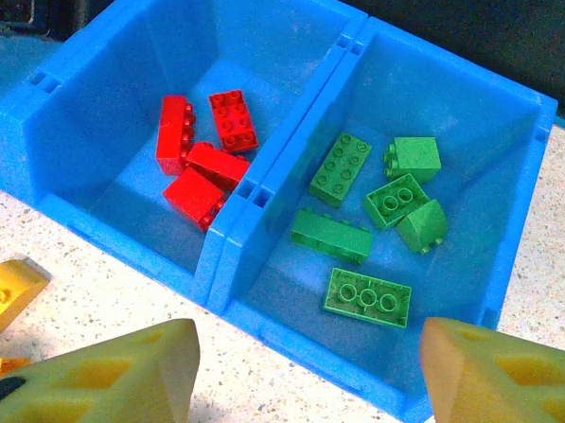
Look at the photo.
Query: In this image, should the gripper shift left or right to widen the gap between itself and the yellow lego seen at [22, 283]?
Result: right
Query: Going by the photo, to move the yellow lego seen at [22, 283] to where the dark green lego seen at [345, 242] is, would you go right or left?
Result: right
